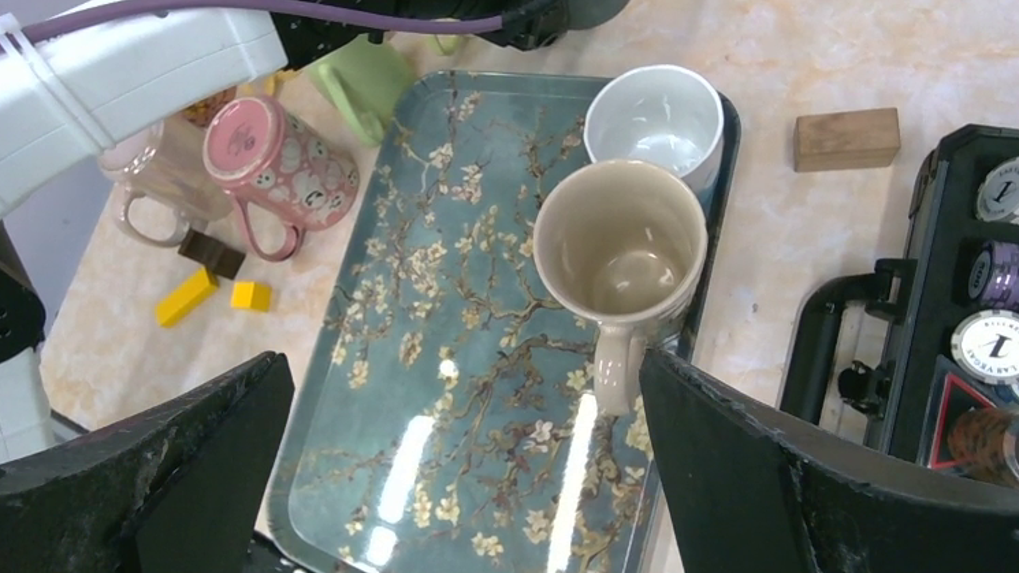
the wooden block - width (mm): 39
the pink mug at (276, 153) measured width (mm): 92
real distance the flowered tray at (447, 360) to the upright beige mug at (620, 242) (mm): 168
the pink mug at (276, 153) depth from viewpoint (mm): 477
